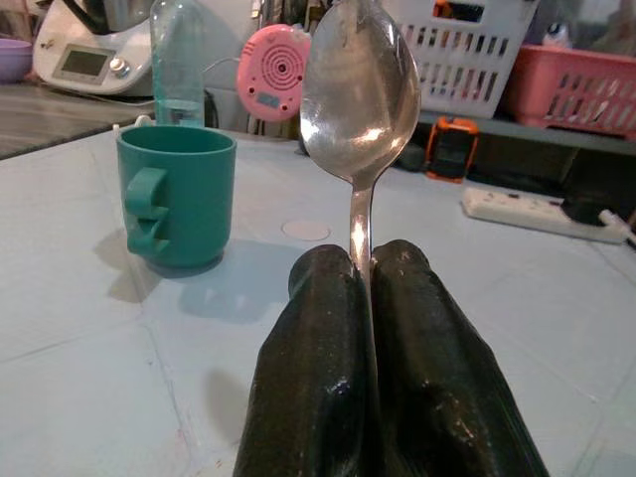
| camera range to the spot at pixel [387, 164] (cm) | 12 |
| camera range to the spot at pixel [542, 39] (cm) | 68 |
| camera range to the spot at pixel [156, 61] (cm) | 54 |
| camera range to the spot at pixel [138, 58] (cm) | 81 |
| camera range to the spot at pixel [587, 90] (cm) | 64 |
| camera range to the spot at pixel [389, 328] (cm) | 7 |
